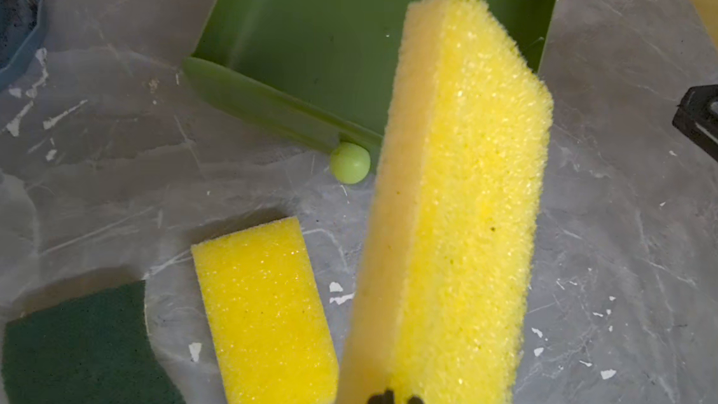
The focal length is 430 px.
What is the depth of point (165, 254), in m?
0.277
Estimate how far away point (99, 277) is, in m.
0.260
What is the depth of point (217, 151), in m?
0.307
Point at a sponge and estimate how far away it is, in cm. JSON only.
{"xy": [276, 355], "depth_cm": 26.3}
